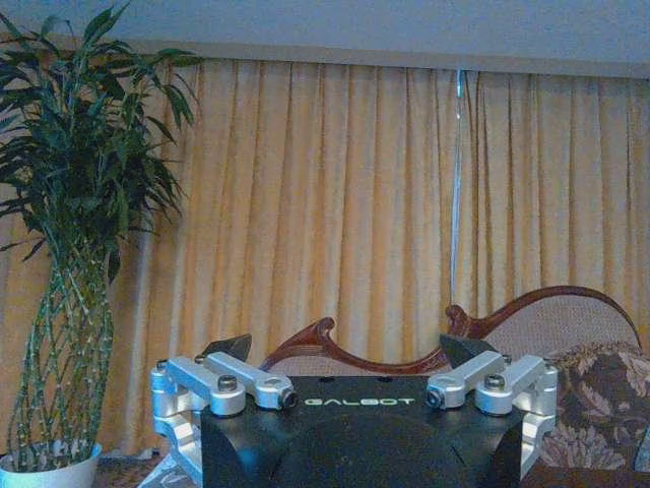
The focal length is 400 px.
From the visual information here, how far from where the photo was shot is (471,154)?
232.4cm

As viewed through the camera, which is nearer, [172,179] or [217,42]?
[172,179]

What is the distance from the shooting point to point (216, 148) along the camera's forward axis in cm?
231.3

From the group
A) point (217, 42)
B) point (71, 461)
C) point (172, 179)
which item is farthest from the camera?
point (217, 42)

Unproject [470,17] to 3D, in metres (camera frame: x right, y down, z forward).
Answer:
(0.652, -1.050, 1.800)

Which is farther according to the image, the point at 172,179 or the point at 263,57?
the point at 263,57

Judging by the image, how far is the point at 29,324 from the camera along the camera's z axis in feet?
7.09

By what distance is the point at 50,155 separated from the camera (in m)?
1.46

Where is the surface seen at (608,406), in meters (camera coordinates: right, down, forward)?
(0.983, 0.547, 1.383)

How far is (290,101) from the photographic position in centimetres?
234.6

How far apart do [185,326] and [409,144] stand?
164.0cm

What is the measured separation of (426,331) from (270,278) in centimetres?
91.1

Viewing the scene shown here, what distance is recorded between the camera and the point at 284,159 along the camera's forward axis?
2.31 metres

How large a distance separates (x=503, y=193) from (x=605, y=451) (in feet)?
4.63

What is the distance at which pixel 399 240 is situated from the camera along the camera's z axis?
2.27 meters

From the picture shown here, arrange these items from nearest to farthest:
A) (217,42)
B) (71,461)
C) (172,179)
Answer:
(71,461), (172,179), (217,42)

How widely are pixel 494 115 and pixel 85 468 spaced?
2.67 meters

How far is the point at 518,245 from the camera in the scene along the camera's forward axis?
7.560 ft

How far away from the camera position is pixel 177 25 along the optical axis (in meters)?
1.96

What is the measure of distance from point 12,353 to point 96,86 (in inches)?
61.12

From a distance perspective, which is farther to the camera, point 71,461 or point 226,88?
point 226,88

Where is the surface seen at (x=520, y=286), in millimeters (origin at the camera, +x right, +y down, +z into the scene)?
(1105, 211, 2275)

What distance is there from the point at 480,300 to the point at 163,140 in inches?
80.14
